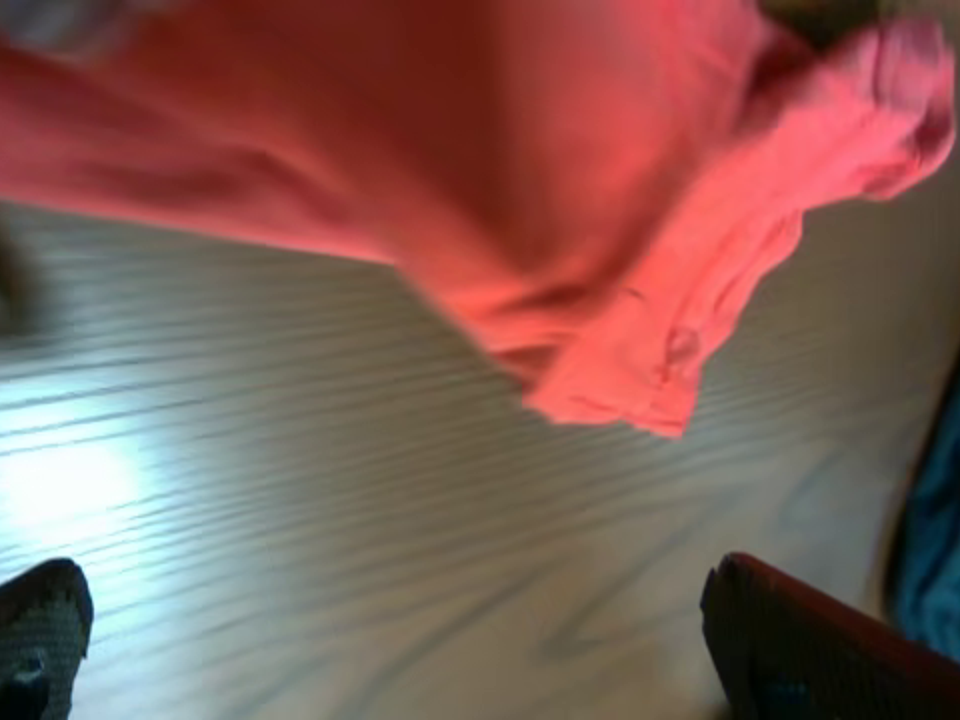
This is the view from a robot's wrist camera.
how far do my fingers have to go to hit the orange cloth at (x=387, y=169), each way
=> Approximately 0.2 centimeters to the left, 4.9 centimeters up and 6.4 centimeters forward.
